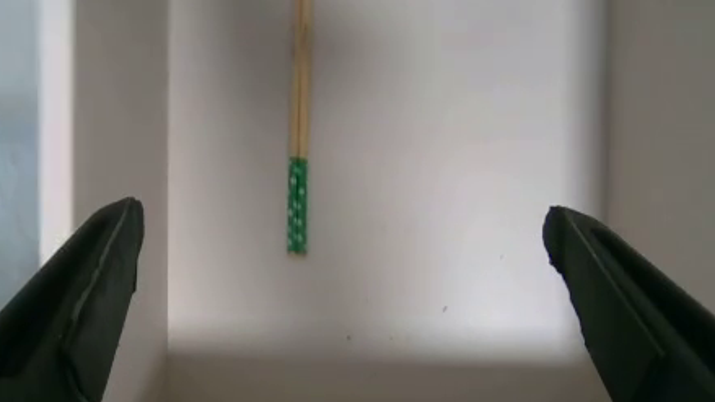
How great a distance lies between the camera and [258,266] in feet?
1.272

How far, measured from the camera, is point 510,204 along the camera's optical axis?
0.380 meters

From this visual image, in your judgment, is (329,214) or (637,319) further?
(329,214)

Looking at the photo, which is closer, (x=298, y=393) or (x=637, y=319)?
(x=637, y=319)

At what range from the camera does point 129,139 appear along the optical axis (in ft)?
1.035

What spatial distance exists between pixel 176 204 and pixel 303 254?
0.332 ft

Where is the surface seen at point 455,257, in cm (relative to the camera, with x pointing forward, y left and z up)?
(38.3, -6.8, -4.1)

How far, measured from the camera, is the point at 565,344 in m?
0.383

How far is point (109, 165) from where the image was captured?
28.7cm

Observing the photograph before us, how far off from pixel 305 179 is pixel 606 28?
0.734 feet

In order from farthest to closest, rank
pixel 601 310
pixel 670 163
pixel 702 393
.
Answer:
pixel 670 163, pixel 601 310, pixel 702 393

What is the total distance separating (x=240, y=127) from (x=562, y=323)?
0.876ft

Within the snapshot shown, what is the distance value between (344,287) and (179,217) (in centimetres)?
13.2

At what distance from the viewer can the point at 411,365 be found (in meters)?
0.388

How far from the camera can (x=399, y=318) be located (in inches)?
15.24

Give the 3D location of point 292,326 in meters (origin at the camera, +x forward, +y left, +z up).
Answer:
(0.390, 0.049, -0.094)

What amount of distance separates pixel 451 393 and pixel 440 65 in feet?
0.765

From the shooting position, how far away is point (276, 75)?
38.0 centimetres

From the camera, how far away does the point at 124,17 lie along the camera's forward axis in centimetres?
30.6

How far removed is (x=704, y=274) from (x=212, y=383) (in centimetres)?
31.7

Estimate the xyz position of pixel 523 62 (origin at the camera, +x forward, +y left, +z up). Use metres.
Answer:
(0.376, -0.111, 0.093)

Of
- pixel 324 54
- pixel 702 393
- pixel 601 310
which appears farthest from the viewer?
pixel 324 54

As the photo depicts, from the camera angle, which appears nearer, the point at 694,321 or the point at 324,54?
the point at 694,321
